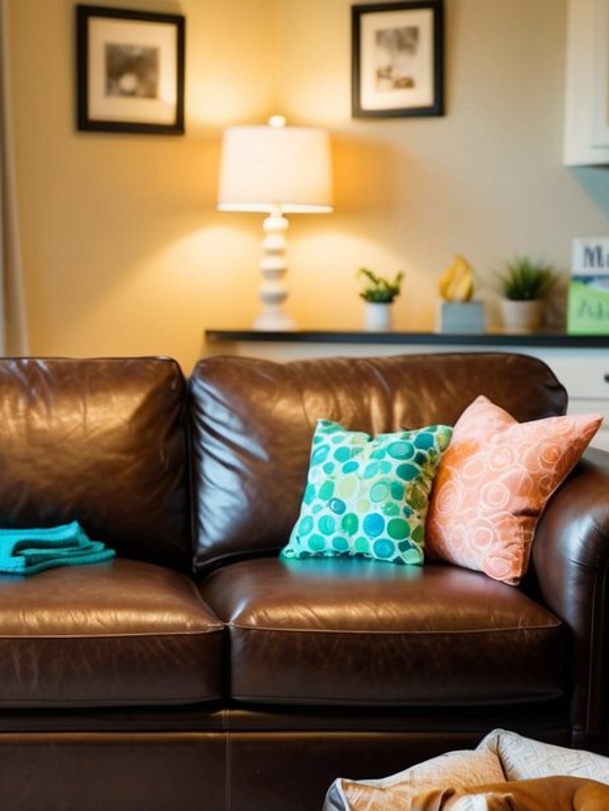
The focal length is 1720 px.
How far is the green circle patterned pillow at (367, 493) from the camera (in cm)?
349.4
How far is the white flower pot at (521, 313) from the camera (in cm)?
514.5
